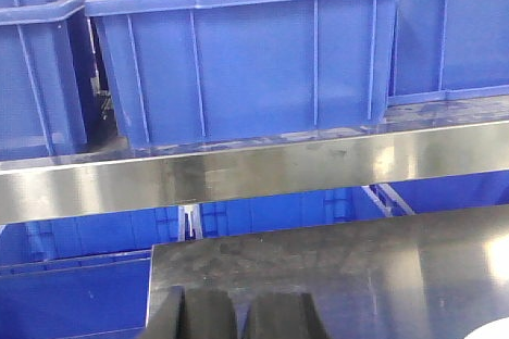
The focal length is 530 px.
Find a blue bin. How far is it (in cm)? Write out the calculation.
Location: (210, 64)
Edge pixels: (106, 68), (392, 40)
Apparent span = sqrt((392 - 106)^2 + (68 - 40)^2) = 287 px
Real span ≈ 32.6 cm
Depth = focal length * real span / apparent span = 530 * 32.6 / 287 = 60.2 cm
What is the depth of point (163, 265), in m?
0.575
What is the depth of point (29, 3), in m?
0.559
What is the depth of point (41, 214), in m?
0.586
